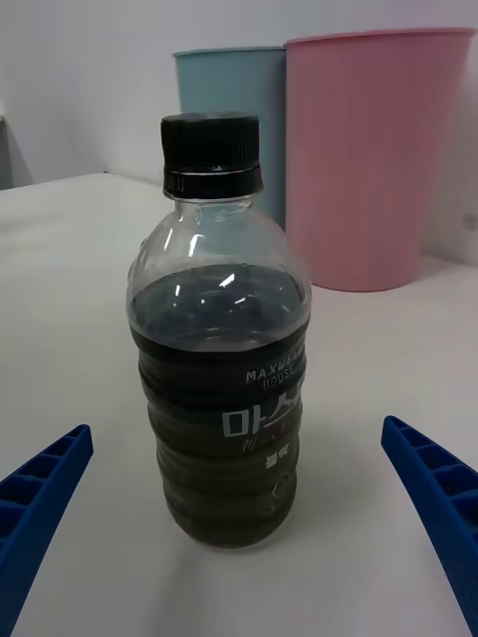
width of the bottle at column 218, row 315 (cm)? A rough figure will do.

about 6 cm

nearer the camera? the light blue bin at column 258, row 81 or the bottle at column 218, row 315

the bottle

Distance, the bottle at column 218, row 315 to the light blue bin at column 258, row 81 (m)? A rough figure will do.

about 0.37 m

